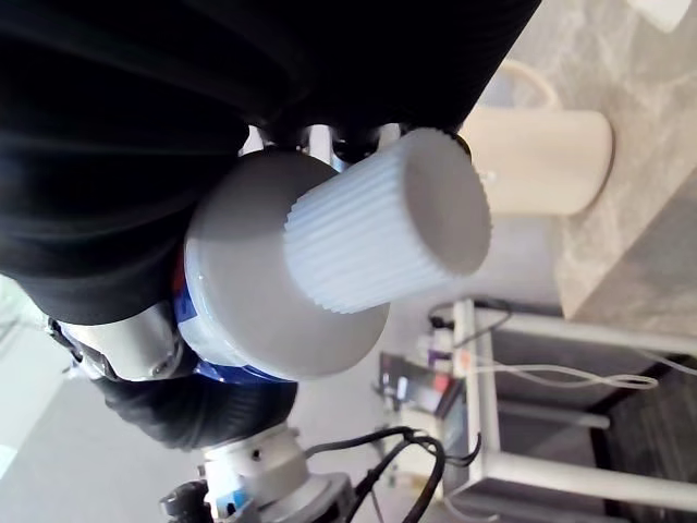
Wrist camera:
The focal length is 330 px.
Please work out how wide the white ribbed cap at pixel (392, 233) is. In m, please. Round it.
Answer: 0.03
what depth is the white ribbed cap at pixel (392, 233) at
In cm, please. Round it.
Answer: 6
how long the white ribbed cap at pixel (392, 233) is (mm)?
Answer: 50
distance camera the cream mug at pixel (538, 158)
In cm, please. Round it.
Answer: 23
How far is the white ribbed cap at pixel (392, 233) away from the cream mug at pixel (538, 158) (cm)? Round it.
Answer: 22
